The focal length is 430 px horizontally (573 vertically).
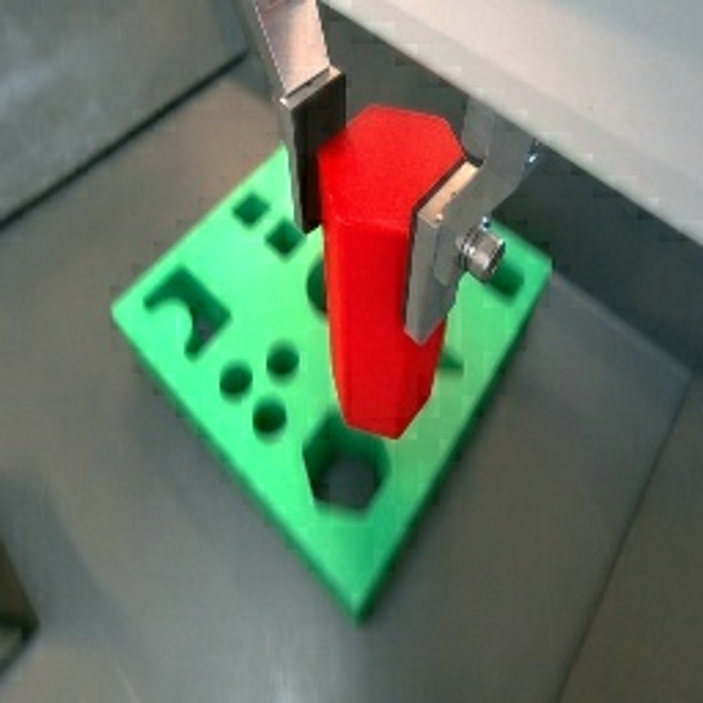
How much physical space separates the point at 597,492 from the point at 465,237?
0.827 feet

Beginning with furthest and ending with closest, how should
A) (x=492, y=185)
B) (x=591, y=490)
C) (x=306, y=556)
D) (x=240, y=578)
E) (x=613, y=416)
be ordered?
(x=613, y=416), (x=591, y=490), (x=240, y=578), (x=306, y=556), (x=492, y=185)

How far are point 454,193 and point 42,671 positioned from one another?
30.2 centimetres

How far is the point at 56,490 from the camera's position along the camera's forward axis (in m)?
0.30

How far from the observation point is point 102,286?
0.38 metres

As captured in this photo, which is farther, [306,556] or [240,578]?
[240,578]

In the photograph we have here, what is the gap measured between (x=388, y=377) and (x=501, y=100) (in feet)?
0.32

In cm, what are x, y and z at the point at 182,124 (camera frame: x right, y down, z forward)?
(-18.0, -19.0, 47.6)

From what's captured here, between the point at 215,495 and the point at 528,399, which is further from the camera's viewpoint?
the point at 528,399

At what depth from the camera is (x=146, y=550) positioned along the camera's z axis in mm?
278

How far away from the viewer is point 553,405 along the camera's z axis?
12.58 inches

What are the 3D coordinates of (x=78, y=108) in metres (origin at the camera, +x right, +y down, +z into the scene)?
(-0.274, -0.188, 0.438)

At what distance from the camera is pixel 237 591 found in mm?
267

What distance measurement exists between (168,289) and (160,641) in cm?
18.0

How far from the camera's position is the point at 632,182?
2.57 inches

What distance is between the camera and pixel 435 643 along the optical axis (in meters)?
0.25

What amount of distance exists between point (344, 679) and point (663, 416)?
0.879 feet

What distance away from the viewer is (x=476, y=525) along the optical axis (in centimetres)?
28.2

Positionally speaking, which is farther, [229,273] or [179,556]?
[229,273]

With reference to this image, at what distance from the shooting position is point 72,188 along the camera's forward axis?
17.08 inches

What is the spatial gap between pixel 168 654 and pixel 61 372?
19.3 cm

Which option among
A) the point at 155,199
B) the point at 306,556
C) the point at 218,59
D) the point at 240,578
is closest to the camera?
the point at 306,556

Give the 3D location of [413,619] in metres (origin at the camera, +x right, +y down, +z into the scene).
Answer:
(0.042, 0.122, 0.258)
